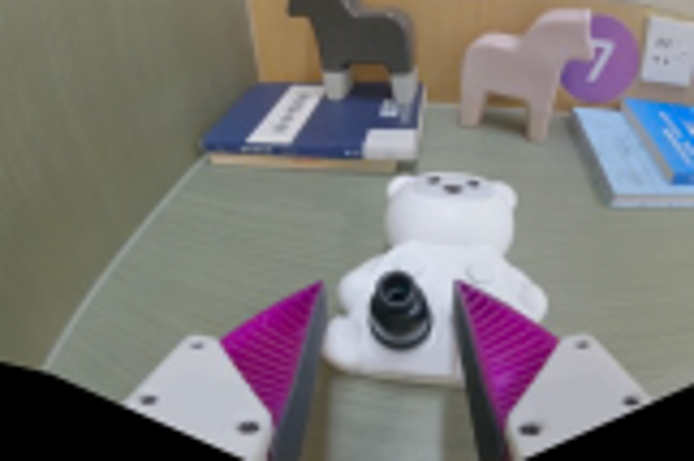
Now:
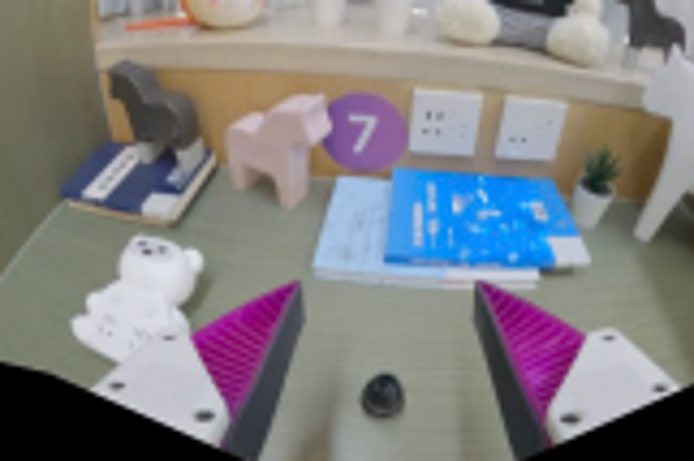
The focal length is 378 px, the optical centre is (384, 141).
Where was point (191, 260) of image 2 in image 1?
[506, 197]
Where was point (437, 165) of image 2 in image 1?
[659, 96]
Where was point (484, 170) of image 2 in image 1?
[692, 101]
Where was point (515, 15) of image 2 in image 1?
out of view
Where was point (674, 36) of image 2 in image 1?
out of view
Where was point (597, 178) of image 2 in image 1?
out of view
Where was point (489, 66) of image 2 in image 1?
out of view
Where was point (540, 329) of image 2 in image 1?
on the gripper
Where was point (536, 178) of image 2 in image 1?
out of view
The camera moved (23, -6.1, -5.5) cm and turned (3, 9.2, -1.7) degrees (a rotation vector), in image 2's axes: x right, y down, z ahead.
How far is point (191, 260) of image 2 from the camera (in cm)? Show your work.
Same point in image 1: (506, 197)
Lens distortion: too large to triangulate
Estimated depth ≈ 32.0 cm
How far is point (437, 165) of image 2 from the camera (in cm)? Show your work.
Same point in image 1: (659, 96)
Lens distortion: too large to triangulate
Estimated depth ≈ 51.7 cm
